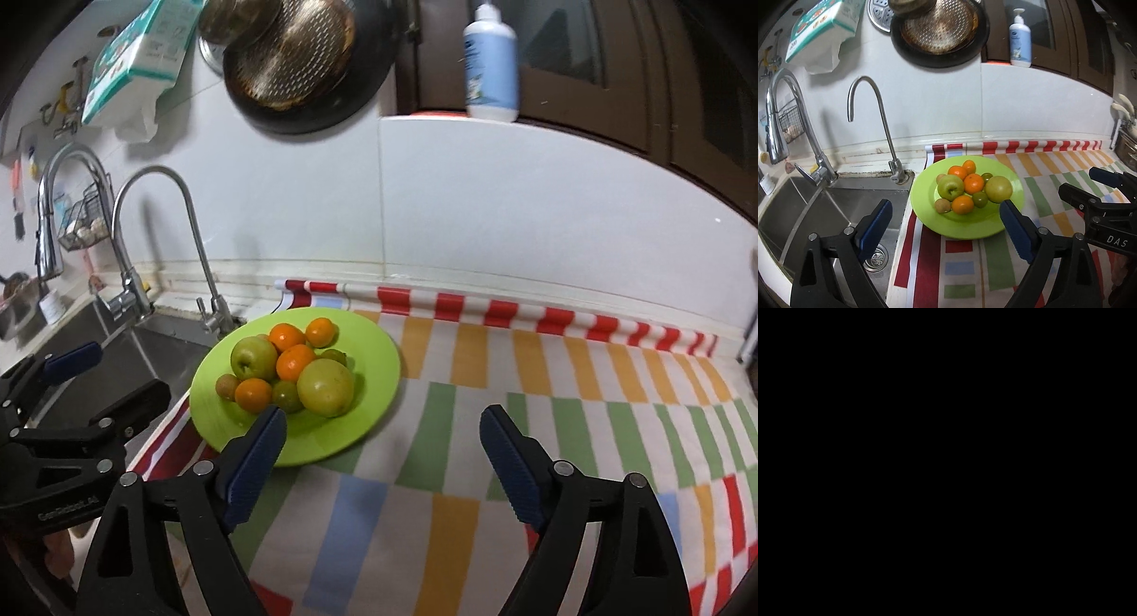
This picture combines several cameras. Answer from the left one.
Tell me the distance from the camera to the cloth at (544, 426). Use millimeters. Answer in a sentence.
The cloth at (544, 426) sits about 226 millimetres away.
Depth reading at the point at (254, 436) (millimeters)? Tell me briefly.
About 86 millimetres from the camera.
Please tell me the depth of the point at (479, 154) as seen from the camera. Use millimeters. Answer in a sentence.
That's 264 millimetres.
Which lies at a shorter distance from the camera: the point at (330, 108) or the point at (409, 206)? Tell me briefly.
The point at (330, 108), it seems.
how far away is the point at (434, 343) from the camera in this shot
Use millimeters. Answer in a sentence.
I'd say 331 millimetres.
